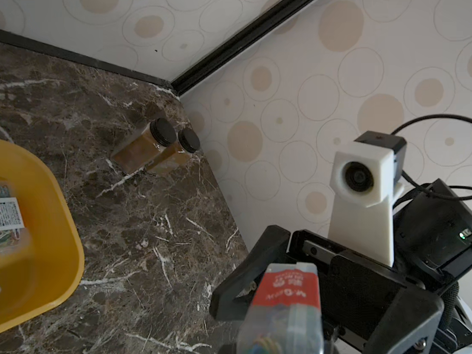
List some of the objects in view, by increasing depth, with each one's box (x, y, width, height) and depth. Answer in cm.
- spice jar: [111, 118, 66, 57], 45.2 cm
- spice jar: [145, 128, 55, 48], 51.1 cm

